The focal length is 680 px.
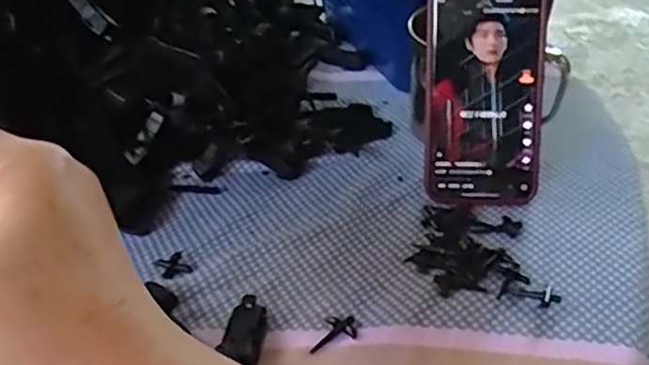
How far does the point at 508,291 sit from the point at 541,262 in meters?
0.036

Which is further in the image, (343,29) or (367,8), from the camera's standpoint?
(343,29)

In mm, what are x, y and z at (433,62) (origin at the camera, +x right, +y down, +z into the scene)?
(74, -81, 454)

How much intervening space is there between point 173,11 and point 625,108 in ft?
6.259

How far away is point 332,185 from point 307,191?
0.77 inches

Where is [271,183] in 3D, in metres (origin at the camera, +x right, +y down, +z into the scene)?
(-0.039, 0.001, 0.506)

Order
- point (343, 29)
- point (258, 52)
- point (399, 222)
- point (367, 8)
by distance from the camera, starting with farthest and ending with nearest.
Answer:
point (343, 29) > point (367, 8) > point (258, 52) > point (399, 222)

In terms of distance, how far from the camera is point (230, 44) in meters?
0.566

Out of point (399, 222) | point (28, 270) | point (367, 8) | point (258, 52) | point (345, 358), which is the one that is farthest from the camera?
point (367, 8)

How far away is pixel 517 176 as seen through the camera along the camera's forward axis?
45.7cm

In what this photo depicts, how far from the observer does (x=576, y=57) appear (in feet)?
7.885

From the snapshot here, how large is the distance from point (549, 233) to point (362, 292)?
0.133 m

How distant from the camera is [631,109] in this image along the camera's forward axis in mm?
2137

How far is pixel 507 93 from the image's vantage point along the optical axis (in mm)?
449

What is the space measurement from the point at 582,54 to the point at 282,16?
6.607ft

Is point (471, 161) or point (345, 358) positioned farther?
point (471, 161)

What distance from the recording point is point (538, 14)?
437mm

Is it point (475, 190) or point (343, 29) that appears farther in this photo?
point (343, 29)

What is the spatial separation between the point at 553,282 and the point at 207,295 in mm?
207

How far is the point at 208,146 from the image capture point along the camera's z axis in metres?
0.503

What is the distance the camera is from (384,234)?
44.5 cm

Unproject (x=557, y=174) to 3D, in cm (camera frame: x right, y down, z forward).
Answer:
(16.8, -0.6, 48.2)

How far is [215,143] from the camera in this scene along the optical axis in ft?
1.650
